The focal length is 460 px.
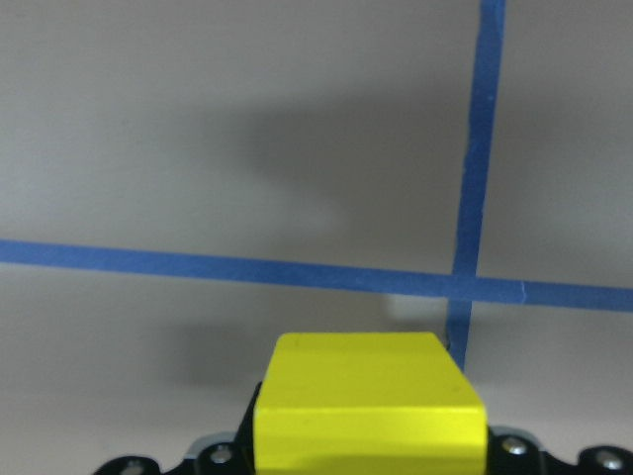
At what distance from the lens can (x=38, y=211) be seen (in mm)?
190

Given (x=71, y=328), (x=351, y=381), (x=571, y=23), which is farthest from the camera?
(x=71, y=328)

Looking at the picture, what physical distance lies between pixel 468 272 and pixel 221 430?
0.126 metres

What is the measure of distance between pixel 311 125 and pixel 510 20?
0.085m

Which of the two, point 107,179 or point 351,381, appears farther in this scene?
point 107,179

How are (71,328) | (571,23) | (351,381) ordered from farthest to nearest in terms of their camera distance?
(71,328) → (571,23) → (351,381)

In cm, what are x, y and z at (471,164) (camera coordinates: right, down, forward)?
(6.0, -3.0, 18.2)

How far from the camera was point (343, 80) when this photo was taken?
0.179m

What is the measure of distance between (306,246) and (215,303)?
0.045 meters

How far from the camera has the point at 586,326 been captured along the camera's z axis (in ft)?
0.619

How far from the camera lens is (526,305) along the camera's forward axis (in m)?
0.188

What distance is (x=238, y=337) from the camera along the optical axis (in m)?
0.195

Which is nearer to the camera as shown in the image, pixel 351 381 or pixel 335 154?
pixel 351 381

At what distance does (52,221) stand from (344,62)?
0.136 metres

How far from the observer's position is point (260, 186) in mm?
186

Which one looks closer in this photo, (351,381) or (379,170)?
(351,381)

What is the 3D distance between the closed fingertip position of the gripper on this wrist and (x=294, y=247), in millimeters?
65

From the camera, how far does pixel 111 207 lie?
0.189m

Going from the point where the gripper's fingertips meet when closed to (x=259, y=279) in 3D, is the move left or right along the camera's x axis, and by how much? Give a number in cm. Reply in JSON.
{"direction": "left", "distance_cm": 3.7}

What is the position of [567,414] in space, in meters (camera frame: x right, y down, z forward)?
(0.105, 0.074, 0.194)

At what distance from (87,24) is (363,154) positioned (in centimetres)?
12.0

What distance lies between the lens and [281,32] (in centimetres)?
17.8

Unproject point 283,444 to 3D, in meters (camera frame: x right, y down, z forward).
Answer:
(-0.008, 0.047, 0.105)

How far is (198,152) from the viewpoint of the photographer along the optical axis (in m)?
0.185

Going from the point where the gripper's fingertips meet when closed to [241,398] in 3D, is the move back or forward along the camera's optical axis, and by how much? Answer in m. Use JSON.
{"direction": "forward", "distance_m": 0.038}

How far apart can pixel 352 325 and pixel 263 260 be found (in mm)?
46

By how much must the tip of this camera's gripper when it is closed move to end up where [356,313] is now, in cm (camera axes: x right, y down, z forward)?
(0.3, -2.7, 3.1)
